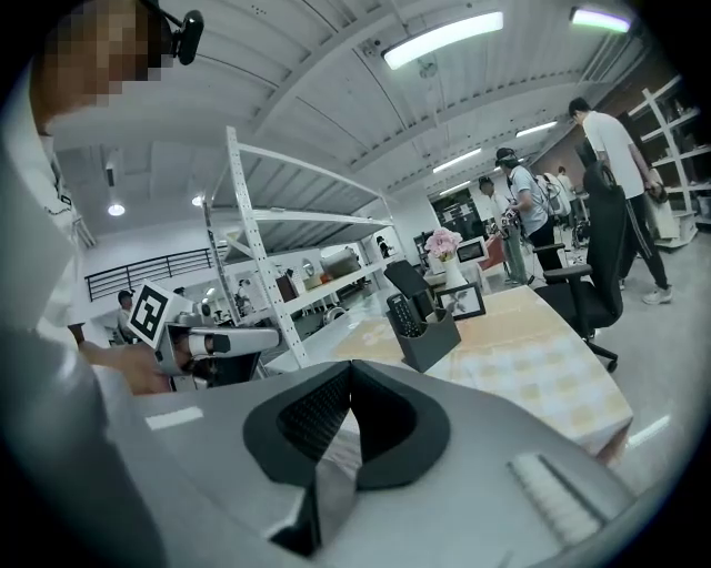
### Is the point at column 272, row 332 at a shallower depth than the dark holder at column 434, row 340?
yes

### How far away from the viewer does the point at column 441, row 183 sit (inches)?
172.8 in

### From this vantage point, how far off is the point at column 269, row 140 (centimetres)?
161.6 cm

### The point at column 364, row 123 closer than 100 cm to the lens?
no

